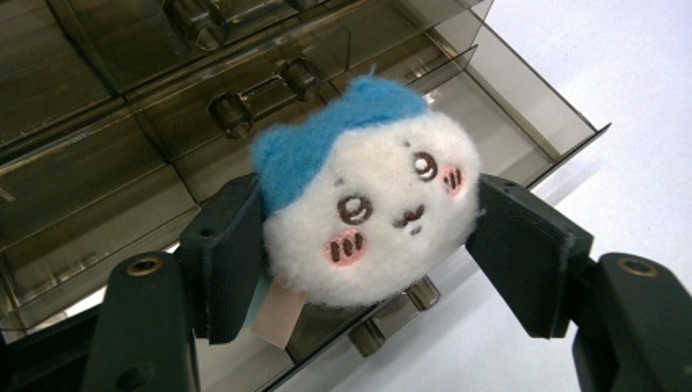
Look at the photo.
[request] Need to know how long the small pink tag is before moving on. Tell me briefly.
[reply] close to 1.4 centimeters
[request] How broad is the small round white plush toy? Tell me briefly.
[reply] It's about 5.8 centimeters across.
[request] What's the camera's distance to the small pink tag? Tell me briefly.
[reply] The depth is 8.9 centimeters.
